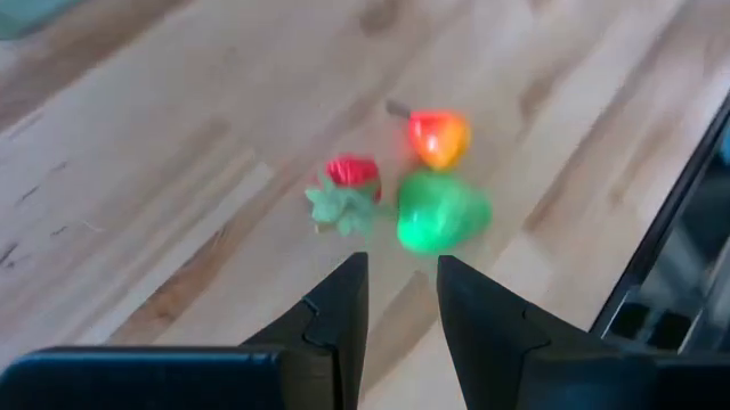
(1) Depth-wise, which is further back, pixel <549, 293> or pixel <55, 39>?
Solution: Pixel <549, 293>.
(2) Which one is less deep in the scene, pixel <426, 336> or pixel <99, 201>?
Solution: Pixel <99, 201>.
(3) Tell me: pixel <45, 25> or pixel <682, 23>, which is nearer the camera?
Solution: Pixel <45, 25>.
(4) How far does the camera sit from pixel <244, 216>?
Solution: Approximately 17.9 centimeters.
